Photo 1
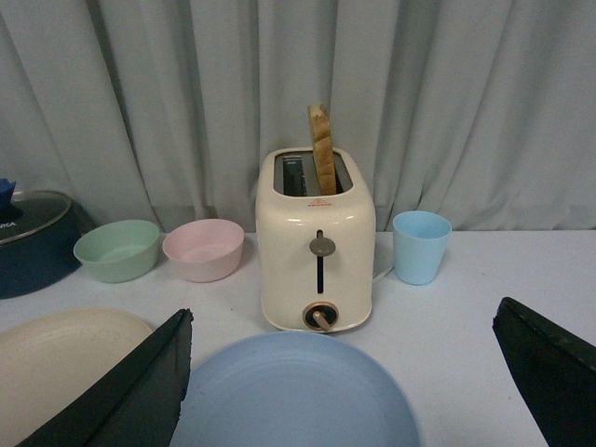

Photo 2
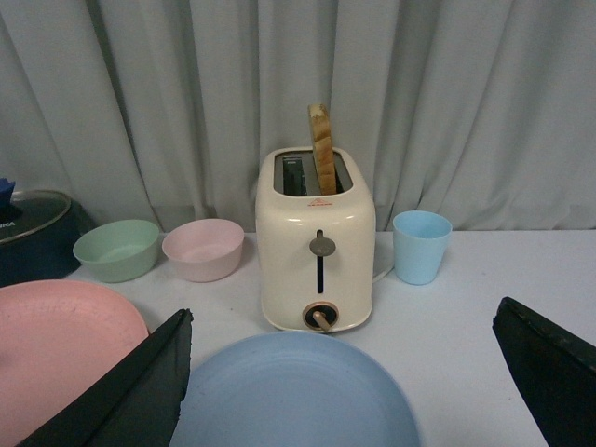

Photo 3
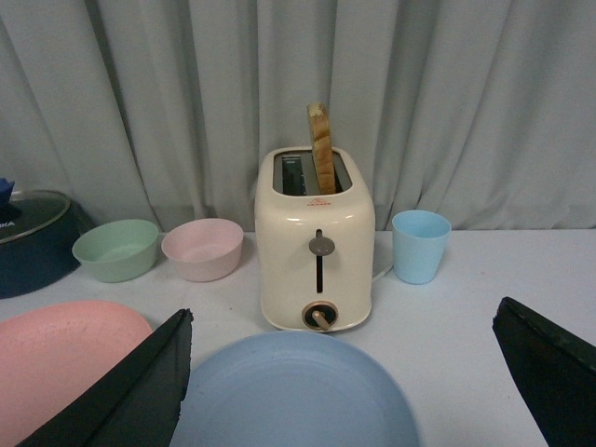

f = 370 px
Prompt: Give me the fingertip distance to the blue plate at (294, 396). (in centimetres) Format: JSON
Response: {"result_cm": 29.4}

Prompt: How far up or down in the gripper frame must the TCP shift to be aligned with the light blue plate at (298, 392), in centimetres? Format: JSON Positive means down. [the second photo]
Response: {"down_cm": 25.1}

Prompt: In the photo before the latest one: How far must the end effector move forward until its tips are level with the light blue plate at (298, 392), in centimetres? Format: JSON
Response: {"result_cm": 15.7}

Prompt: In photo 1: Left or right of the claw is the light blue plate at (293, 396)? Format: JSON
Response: {"result": "left"}

